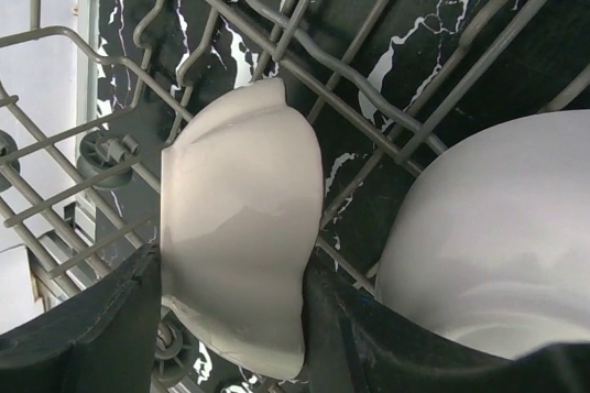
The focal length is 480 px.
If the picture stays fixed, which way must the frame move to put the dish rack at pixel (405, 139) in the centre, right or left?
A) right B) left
A
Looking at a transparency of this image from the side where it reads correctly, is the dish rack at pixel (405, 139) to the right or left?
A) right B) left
A
